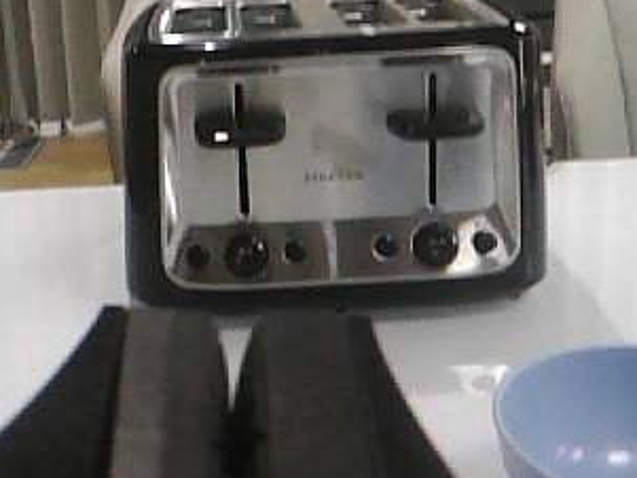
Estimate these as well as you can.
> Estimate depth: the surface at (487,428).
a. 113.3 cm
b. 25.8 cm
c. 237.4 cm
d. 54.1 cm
d
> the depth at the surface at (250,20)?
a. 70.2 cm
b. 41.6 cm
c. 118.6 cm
a
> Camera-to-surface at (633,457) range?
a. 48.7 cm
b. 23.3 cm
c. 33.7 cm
a
